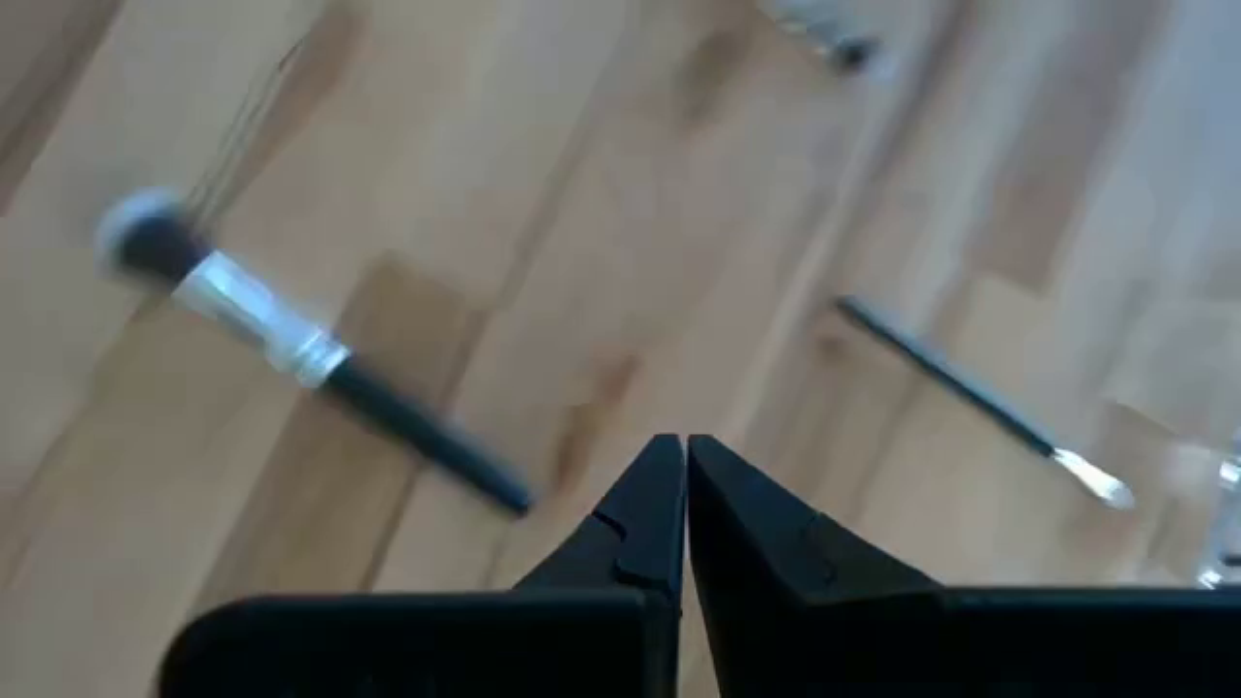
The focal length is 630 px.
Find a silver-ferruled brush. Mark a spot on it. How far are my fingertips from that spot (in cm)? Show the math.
Where the fingertips would meet: at (693, 459), depth ~ 10.9 cm
Silver-ferruled brush: at (311, 359), depth ~ 17.9 cm
Ahead = object depth - fingertip depth = 17.9 - 10.9 = 7.0 cm
Right of the fingertips ~ -10.2 cm
Down from the fingertips ~ -1.6 cm
Total distance = sqrt(ahead**2 + right**2 + down**2) = sqrt(7.0**2 + (-10.2)**2 + (-1.6)**2) = 12.5 cm
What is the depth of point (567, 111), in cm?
19.9
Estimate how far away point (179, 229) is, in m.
0.17
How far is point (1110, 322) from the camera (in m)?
0.24
